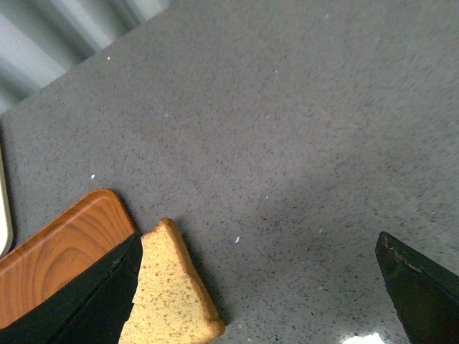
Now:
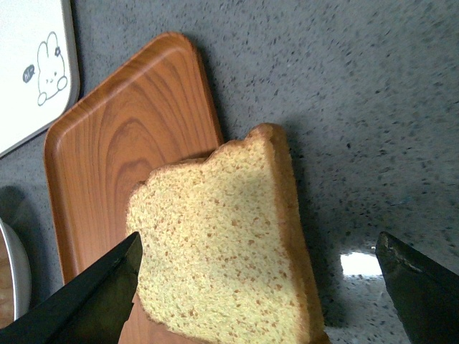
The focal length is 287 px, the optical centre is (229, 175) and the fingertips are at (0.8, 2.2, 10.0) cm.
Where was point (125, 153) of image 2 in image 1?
[62, 275]
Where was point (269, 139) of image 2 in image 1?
[167, 224]
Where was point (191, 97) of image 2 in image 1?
[116, 223]
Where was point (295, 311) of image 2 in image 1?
[199, 303]
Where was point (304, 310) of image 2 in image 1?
[203, 301]
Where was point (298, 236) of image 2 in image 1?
[192, 268]
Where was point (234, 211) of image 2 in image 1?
[156, 267]
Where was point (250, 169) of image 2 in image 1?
[160, 241]
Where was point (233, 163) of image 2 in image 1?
[150, 242]
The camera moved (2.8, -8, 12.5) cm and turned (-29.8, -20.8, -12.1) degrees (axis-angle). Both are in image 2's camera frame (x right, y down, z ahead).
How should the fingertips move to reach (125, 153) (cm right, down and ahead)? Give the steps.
In image 1: (62, 275)
Lens distortion: small
Without the rotation = (62, 275) rotated by (29.8, 20.8, 12.1) degrees = (184, 96)
Shift in x = 184 − 125 = 59 px
Pixels from centre = 184 − 229 = -45 px
Depth = (focal length × move right − pixels from centre × move ahead) ÷ shift = (287 × 2.8 − (-45) × 12.5) ÷ 59 = (803.6 − (-562.5)) ÷ 59 = 1366.1 ÷ 59 = 23.2 cm
Right of the camera = (x − centre x) × depth ÷ focal length = (125 − 229) × 23.2 ÷ 287 = -8.4 cm
Down from the camera = (y − centre y) × depth ÷ focal length = (153 − 175) × 23.2 ÷ 287 = -1.8 cm
Offset = (right, down, depth) − fingertips = (-8.4, -1.8, 23.2) − (0.8, 2.2, 10.0) = (-9.2, -4.0, 13.2) cm
Between the fingers? no
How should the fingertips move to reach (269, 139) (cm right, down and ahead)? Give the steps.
In image 1: (167, 224)
Lens distortion: small
Without the rotation = (167, 224) rotated by (29.8, 20.8, 12.1) degrees = (281, 66)
Shift in y = 66 − 139 = -73 px
Pixels from centre = 66 − 175 = -109 px
Depth = (focal length × move down − pixels from centre × move ahead) ÷ shift = (287 × (-8) − (-109) × 12.5) ÷ (-73) = (-2296 − (-1362.5)) ÷ (-73) = -933.5 ÷ (-73) = 12.8 cm
Right of the camera = (x − centre x) × depth ÷ focal length = (269 − 229) × 12.8 ÷ 287 = 1.8 cm
Down from the camera = (y − centre y) × depth ÷ focal length = (139 − 175) × 12.8 ÷ 287 = -1.6 cm
Offset = (right, down, depth) − fingertips = (1.8, -1.6, 12.8) − (0.8, 2.2, 10.0) = (1.0, -3.8, 2.8) cm
Between the fingers? no
